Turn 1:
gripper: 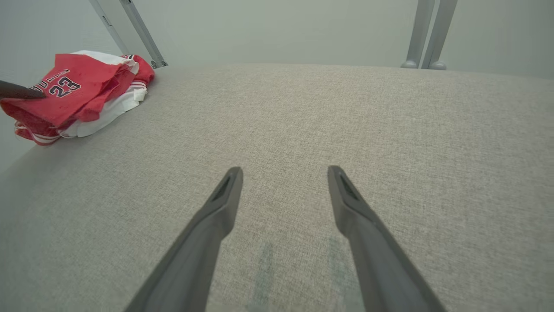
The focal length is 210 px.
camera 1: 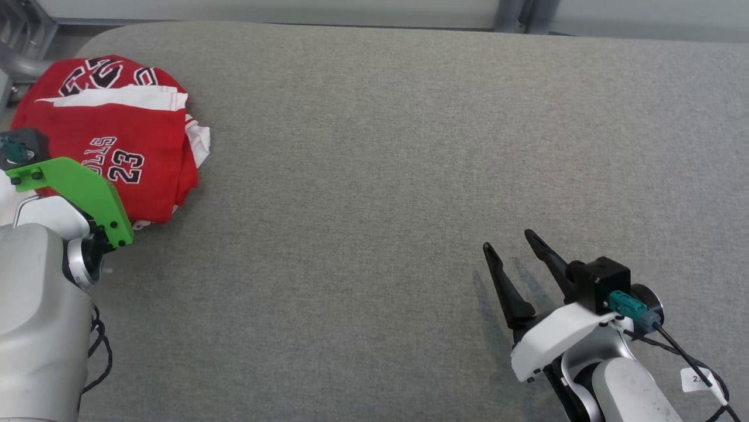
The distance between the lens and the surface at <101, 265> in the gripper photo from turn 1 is 7 in.
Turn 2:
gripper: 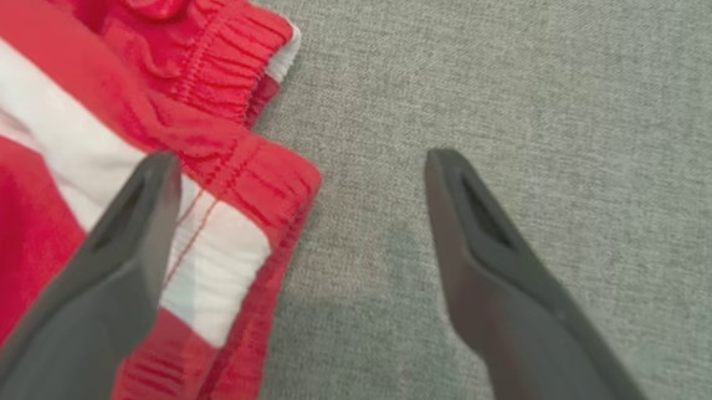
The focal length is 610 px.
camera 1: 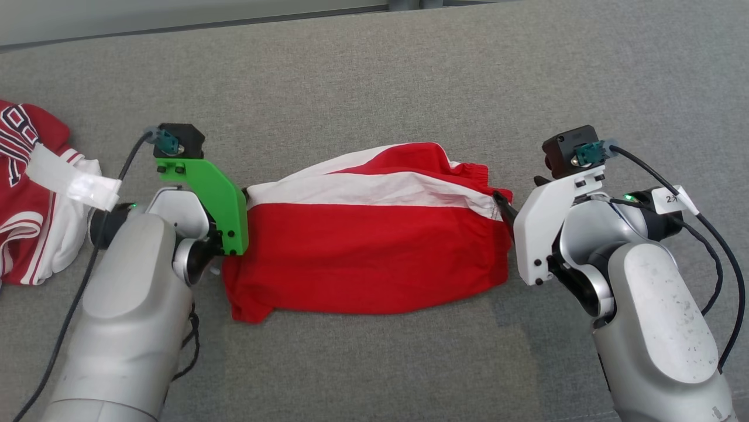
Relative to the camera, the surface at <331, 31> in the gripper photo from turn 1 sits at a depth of 23 in.
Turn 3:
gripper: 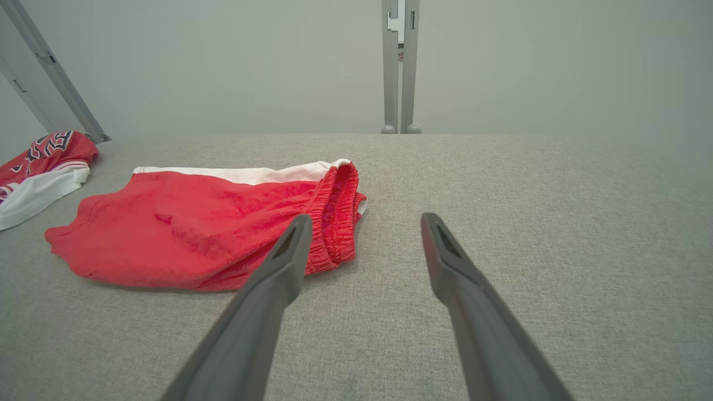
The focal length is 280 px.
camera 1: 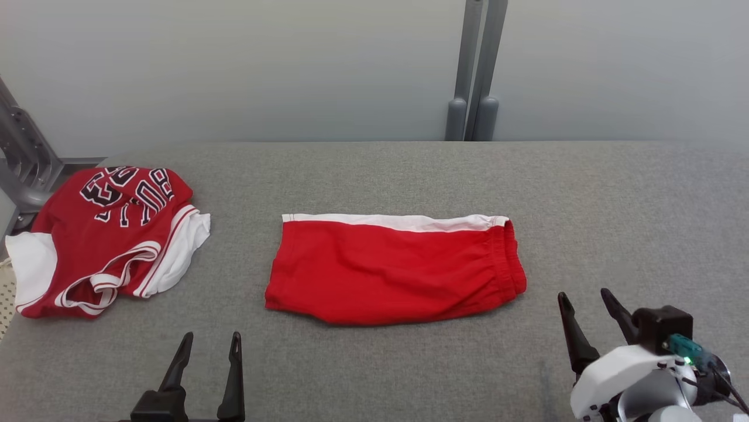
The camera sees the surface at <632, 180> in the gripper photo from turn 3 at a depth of 12 in.
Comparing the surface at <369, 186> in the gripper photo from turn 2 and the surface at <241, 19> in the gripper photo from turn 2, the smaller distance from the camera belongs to the surface at <241, 19> in the gripper photo from turn 2.
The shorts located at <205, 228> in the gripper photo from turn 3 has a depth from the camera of 9 in.
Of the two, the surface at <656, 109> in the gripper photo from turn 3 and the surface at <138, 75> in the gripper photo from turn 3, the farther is the surface at <138, 75> in the gripper photo from turn 3.
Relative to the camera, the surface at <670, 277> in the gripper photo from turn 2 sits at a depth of 7 in.
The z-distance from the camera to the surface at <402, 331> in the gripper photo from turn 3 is 8 in.
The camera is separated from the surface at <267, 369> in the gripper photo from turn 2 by 6 in.
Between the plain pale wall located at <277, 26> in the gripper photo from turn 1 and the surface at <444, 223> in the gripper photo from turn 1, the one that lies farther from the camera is the plain pale wall located at <277, 26> in the gripper photo from turn 1.
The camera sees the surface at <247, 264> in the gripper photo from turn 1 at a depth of 6 in.
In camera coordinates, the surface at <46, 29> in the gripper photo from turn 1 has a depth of 23 in.
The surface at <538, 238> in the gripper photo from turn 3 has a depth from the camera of 10 in.
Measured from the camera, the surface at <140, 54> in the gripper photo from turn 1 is 34 in away.
